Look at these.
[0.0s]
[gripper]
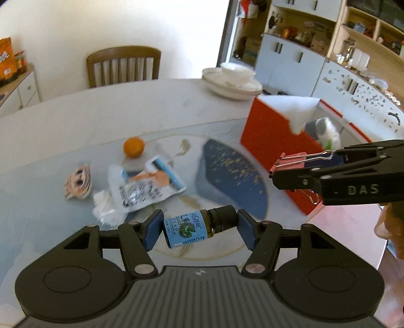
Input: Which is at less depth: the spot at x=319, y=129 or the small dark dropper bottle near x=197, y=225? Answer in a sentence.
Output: The nearer one is the small dark dropper bottle near x=197, y=225.
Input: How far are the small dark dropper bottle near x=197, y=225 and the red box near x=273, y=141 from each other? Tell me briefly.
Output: Approximately 0.234 metres.
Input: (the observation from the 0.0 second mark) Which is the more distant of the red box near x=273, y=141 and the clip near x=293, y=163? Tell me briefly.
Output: I'd go with the red box.
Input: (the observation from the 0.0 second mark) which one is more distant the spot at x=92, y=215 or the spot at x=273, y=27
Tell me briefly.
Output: I'd go with the spot at x=273, y=27.
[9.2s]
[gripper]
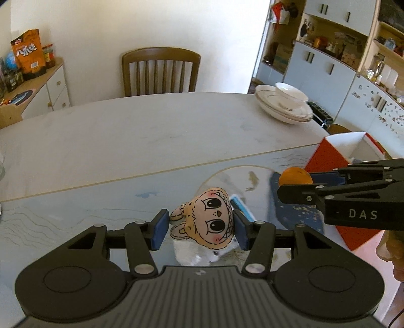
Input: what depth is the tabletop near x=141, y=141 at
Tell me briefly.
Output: 0.373 metres or so.
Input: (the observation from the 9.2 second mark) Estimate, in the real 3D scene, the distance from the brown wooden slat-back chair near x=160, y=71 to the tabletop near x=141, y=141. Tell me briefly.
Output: Straight line: 0.833 metres.
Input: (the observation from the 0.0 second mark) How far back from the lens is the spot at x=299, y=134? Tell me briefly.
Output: Its depth is about 0.258 metres.
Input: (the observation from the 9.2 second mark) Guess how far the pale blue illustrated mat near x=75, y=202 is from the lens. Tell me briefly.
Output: That's 0.256 metres.
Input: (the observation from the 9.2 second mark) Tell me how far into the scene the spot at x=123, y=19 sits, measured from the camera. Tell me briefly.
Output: It's 0.718 metres away.
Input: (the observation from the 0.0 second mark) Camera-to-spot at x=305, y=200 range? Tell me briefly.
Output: Roughly 0.272 metres from the viewpoint.
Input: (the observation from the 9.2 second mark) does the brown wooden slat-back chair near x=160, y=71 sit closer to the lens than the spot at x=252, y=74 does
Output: Yes
